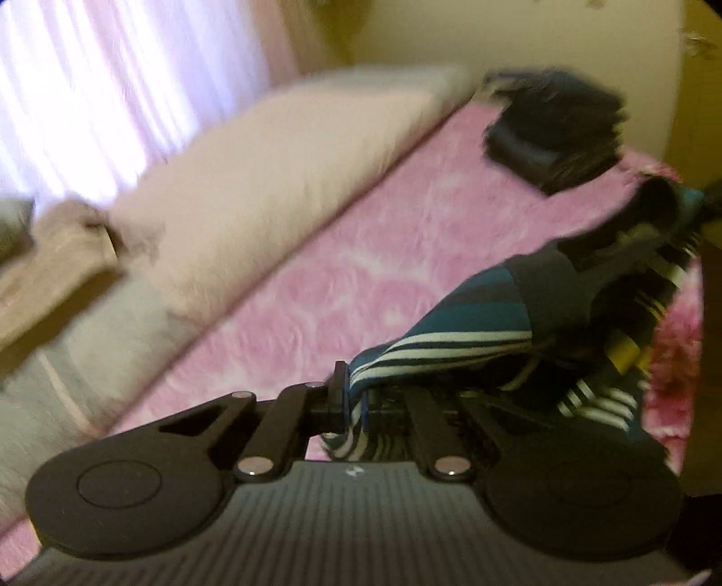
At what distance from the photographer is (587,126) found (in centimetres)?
51.7

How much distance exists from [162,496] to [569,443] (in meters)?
0.085

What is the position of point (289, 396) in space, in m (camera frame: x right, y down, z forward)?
(-0.020, 0.031, 0.097)

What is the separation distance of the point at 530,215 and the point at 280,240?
0.430 meters

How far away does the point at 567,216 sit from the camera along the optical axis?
48.0 centimetres

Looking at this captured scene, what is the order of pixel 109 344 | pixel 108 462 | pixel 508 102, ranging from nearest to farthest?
pixel 108 462 < pixel 109 344 < pixel 508 102

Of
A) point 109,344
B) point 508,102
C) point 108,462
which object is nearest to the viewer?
point 108,462

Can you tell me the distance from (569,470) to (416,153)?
2.422 feet

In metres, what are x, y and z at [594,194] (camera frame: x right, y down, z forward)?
(0.456, -0.191, 0.502)

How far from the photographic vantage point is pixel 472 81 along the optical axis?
863mm

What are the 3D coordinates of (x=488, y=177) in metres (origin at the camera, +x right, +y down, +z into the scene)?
(0.258, -0.226, 0.589)

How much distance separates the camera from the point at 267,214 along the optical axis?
1.865 feet

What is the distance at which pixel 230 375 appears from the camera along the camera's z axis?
43.3 cm

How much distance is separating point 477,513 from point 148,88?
57.78 inches

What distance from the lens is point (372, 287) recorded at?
18.84 inches

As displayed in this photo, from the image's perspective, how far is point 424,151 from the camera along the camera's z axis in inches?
27.32

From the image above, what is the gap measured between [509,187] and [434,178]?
147 mm

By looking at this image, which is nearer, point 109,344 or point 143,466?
point 143,466

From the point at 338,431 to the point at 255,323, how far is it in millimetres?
416

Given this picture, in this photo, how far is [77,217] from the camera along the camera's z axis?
0.451 m

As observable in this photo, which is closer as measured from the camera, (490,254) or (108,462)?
(108,462)

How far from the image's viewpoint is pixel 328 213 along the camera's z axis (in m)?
0.610
